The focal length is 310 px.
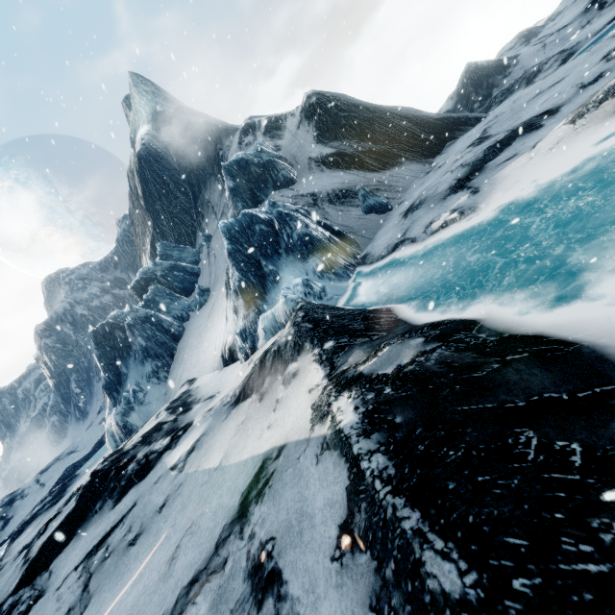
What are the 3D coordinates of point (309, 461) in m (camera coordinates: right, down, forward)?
(0.03, 1.99, 3.96)

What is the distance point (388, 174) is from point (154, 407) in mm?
20459

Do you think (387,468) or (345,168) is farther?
(345,168)

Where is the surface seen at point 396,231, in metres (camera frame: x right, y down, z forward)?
(3.75, -3.22, 12.98)

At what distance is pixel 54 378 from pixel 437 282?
73.7m

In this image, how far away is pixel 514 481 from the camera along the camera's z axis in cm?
224

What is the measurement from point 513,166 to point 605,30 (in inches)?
663

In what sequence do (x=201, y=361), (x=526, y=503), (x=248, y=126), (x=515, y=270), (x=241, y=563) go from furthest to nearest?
1. (x=248, y=126)
2. (x=201, y=361)
3. (x=515, y=270)
4. (x=241, y=563)
5. (x=526, y=503)

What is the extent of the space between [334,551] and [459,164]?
14015 millimetres

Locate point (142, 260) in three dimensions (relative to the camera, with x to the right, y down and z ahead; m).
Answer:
(-19.73, -5.58, 36.81)

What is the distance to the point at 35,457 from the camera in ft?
181

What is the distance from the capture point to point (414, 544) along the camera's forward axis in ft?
7.00

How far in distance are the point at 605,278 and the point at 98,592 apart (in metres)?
10.7

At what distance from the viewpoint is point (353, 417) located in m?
3.82

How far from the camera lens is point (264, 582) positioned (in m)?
3.09

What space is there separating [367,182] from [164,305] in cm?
1891

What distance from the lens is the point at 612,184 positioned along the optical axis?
19.3ft

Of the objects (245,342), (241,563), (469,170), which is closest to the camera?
(241,563)

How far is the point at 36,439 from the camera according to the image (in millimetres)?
59219

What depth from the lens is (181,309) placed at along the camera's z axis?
25688 mm

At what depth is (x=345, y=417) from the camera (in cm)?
392

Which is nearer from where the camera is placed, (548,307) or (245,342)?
(548,307)

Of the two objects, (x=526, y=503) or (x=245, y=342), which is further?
(x=245, y=342)
